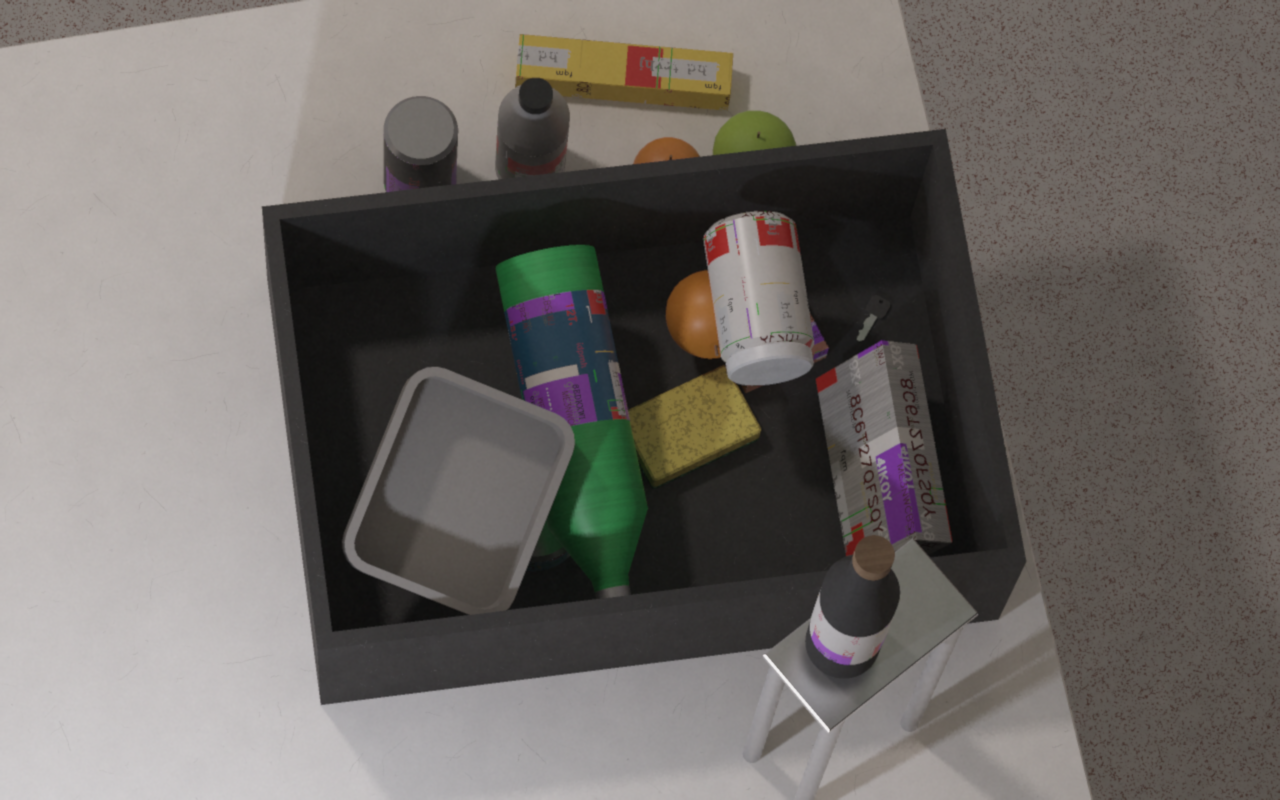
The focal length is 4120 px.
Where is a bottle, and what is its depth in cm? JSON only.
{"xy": [532, 131], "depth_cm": 362.6}
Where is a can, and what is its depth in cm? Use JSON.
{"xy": [419, 145], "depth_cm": 362.4}
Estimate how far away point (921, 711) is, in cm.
353.4
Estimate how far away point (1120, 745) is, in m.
4.268
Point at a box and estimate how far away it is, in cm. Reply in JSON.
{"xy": [627, 71], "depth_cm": 375.5}
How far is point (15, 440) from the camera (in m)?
3.639
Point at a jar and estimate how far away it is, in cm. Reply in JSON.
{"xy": [759, 298], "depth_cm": 353.4}
